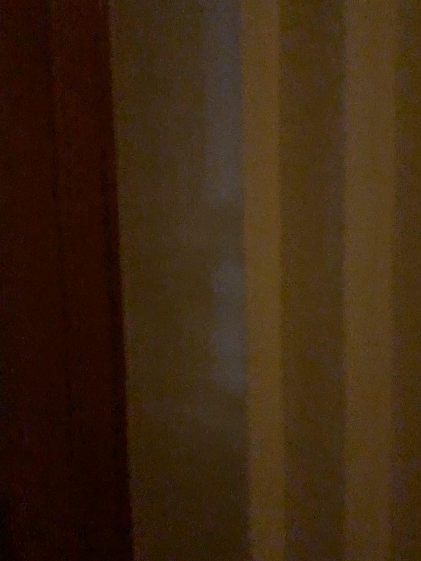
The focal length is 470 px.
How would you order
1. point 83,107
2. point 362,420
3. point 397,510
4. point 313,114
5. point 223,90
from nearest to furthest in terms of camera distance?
point 223,90
point 313,114
point 83,107
point 362,420
point 397,510

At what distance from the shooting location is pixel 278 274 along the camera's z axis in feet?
3.37

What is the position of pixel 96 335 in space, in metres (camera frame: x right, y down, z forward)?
(-0.26, 0.14, 1.09)

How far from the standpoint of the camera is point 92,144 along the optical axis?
41.4 inches

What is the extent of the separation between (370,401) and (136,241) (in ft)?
2.43

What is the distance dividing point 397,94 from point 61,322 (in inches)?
38.2

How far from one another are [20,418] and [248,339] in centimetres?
50

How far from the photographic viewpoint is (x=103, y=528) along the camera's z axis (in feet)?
3.69

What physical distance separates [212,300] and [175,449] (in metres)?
0.37

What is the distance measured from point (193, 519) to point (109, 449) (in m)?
0.25

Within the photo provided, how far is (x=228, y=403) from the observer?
0.97 m

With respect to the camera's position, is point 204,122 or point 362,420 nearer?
point 204,122

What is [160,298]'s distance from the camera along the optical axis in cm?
105

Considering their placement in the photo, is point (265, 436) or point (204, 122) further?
point (265, 436)

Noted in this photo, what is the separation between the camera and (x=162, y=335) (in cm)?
106

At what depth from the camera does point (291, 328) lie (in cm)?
102

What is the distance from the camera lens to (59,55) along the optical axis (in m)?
0.98

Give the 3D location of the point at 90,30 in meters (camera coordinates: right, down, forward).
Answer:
(-0.26, -0.54, 1.03)

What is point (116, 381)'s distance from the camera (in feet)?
3.70

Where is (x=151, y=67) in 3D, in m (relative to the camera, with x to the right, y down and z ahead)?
(-0.12, -0.44, 1.00)

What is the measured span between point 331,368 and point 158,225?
1.59 ft

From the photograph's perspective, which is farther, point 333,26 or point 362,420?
point 362,420

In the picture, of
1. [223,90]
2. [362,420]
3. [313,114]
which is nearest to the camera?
[223,90]
